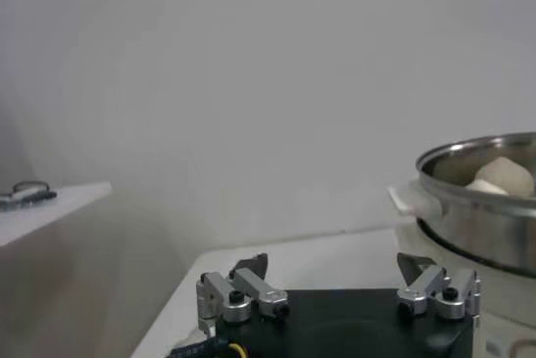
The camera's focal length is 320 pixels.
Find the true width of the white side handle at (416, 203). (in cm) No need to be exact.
~4 centimetres.

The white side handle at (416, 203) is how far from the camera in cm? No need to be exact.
~35 centimetres.

